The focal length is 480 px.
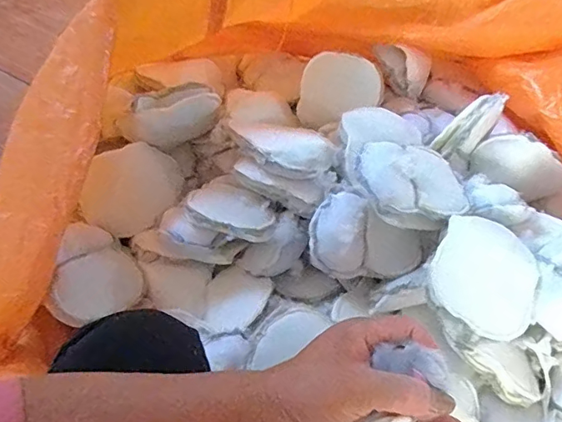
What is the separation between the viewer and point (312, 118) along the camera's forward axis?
3.003ft

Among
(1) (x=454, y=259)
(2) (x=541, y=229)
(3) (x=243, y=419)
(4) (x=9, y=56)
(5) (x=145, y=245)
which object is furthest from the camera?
(4) (x=9, y=56)

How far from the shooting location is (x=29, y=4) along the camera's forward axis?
137.9cm

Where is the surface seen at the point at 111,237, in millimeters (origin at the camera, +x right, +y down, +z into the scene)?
(-276, 43, 786)

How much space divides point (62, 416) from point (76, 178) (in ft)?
1.34

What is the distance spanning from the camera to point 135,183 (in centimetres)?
87.4

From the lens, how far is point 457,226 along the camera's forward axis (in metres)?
0.66

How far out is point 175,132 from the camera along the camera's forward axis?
85.9cm

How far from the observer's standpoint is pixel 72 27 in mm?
662

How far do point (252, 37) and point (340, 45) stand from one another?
19.2 centimetres

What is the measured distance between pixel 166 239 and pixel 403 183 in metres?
0.36

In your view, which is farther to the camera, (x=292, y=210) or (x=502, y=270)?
(x=292, y=210)

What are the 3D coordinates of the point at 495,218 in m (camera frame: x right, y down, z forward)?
(0.323, 0.011, 0.727)

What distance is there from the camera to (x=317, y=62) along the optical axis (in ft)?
2.88

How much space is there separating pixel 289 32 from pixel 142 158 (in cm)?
38.9

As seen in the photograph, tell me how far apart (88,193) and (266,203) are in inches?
12.24

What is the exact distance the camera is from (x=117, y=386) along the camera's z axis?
343mm

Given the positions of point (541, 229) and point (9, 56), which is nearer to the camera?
point (541, 229)

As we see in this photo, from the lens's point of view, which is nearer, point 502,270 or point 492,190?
point 502,270

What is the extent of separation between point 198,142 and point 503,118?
0.56m

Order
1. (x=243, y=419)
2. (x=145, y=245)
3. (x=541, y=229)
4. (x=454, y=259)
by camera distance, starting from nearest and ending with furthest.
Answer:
(x=243, y=419), (x=454, y=259), (x=541, y=229), (x=145, y=245)

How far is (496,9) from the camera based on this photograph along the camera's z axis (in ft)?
3.02

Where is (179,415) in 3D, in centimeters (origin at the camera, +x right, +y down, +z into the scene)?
(-6.8, 13.8, 32.5)
